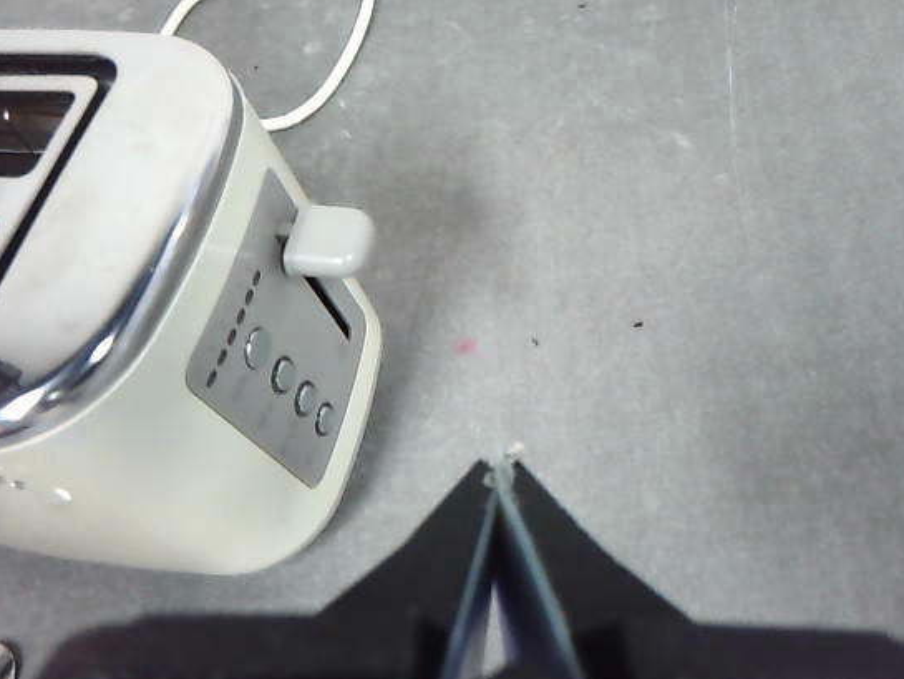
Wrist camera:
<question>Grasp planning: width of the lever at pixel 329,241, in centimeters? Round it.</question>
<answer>3cm.</answer>
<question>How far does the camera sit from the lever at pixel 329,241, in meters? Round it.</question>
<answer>0.26m.</answer>
